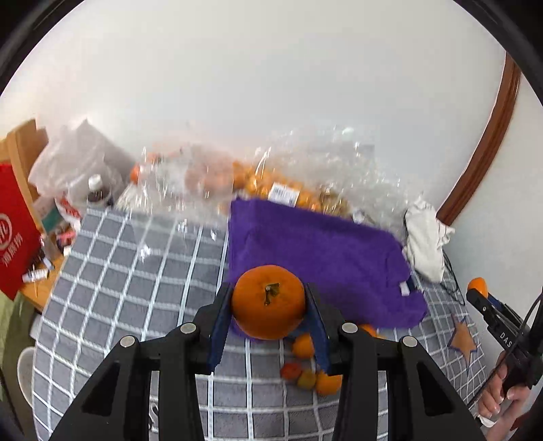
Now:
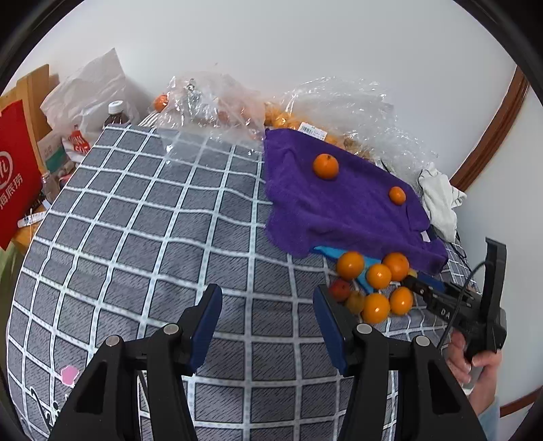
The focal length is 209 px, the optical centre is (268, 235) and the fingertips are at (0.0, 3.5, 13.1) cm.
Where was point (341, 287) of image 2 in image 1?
[293, 369]
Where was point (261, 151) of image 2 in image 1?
[228, 229]
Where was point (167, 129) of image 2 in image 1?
[140, 214]
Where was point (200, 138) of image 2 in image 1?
[170, 222]
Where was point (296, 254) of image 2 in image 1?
[253, 340]
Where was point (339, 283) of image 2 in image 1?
[291, 365]
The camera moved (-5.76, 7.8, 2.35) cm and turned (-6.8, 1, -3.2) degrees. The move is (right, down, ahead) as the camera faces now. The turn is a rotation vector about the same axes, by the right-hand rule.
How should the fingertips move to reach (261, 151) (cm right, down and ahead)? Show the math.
Same point in image 1: (228, 229)
Lens distortion: too large to triangulate
Depth ≈ 30.2 cm
Right of the camera ≈ -1.0 cm
Down from the camera ≈ -12.9 cm
From the fingertips = (right, down, depth) - fingertips = (-1.0, -12.9, 30.2) - (0.0, 3.5, 13.1) = (-1.0, -16.4, 17.1) cm
Between the fingers? no
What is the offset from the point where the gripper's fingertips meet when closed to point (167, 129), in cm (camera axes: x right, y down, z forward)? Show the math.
Same point in image 1: (140, 214)
Lens distortion: too large to triangulate
Depth ≈ 24.3 cm
Right of the camera ≈ -14.3 cm
Down from the camera ≈ -15.0 cm
From the fingertips = (right, down, depth) - fingertips = (-14.3, -15.0, 24.3) - (0.0, 3.5, 13.1) = (-14.3, -18.5, 11.2) cm
Between the fingers? no
